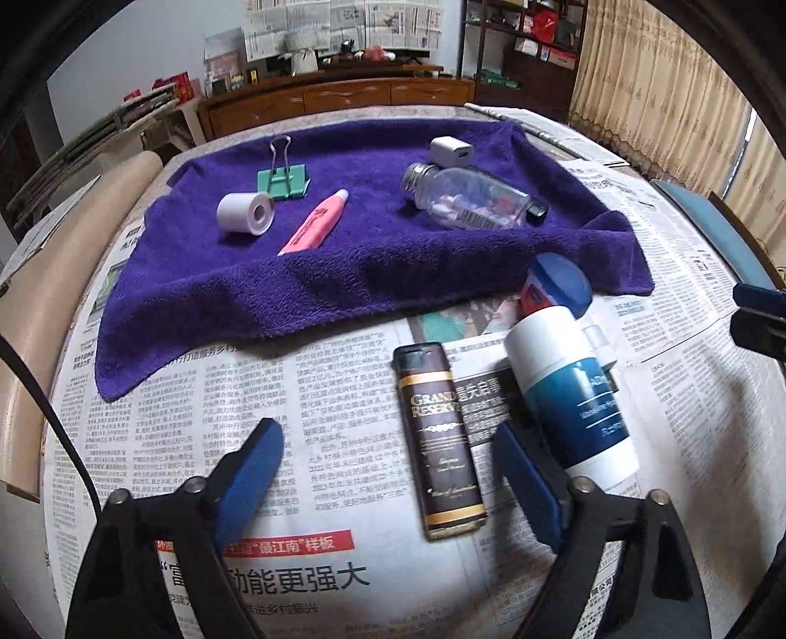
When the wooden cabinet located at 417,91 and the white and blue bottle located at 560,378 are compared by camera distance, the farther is the wooden cabinet.
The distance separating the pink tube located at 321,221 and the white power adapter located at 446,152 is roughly 5.4 inches.
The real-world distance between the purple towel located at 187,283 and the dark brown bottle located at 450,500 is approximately 5.6 inches.
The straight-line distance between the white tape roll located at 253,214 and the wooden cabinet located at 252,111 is 76.0 inches.
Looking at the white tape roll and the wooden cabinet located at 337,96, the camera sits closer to the white tape roll.
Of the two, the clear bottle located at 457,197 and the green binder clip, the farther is the green binder clip.
